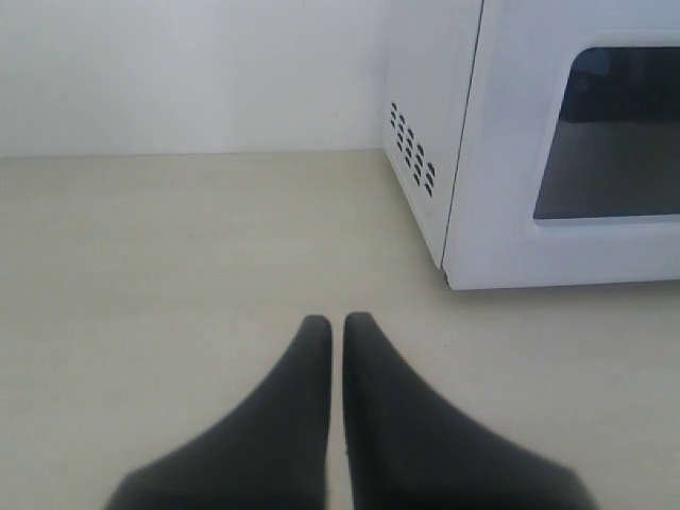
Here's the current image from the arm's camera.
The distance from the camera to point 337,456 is 30.9 centimeters.
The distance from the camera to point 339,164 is 63.7 centimeters.
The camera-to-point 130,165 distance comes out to 62.7 centimeters.
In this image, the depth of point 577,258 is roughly 39.1 centimeters.
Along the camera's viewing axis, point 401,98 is 51.1 centimeters out.
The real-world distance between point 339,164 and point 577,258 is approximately 31.9 centimeters.
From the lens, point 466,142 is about 33.6 centimeters away.
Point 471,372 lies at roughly 35.4 centimeters from the camera.
